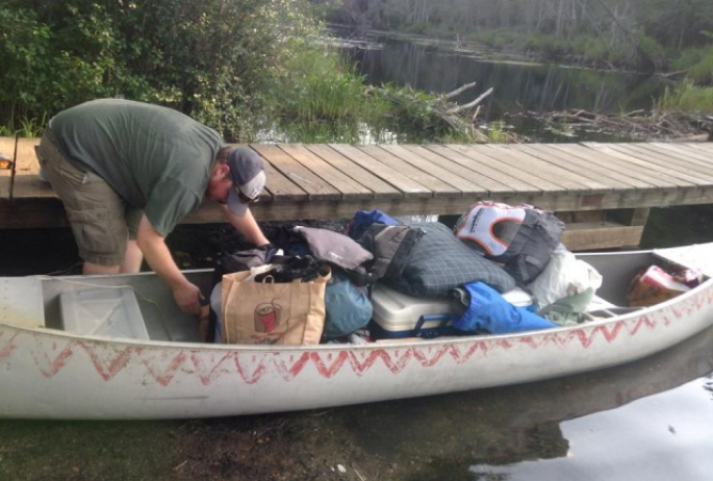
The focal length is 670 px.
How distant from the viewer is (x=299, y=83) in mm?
8438

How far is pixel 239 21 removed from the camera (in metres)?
7.01

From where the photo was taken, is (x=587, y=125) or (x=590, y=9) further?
(x=590, y=9)

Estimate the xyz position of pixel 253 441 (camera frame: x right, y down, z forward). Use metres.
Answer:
(-0.55, 1.08, 3.61)

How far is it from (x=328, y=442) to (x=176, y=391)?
2.91 ft

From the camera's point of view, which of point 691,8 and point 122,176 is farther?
point 691,8

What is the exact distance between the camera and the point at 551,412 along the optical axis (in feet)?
14.2

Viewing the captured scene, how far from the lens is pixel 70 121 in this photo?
3.64 meters

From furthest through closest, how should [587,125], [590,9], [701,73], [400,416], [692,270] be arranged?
[590,9], [701,73], [587,125], [692,270], [400,416]

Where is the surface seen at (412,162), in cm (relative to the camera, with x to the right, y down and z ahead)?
(58, -79, 688)

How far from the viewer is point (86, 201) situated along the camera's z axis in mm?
3674

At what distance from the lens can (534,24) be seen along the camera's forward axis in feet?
148

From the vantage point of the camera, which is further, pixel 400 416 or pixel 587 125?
pixel 587 125

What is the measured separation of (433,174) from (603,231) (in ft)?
6.33

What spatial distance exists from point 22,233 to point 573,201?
16.7ft

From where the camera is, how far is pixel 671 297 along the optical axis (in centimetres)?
520

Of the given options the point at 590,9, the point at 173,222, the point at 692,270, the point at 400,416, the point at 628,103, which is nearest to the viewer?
the point at 173,222

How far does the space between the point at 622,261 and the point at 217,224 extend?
3.72 meters

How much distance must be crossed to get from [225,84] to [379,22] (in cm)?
4839

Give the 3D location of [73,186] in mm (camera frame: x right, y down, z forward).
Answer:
(-1535, -291, 3645)

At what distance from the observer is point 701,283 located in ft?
16.9

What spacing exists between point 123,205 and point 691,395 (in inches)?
160

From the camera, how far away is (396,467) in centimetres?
358
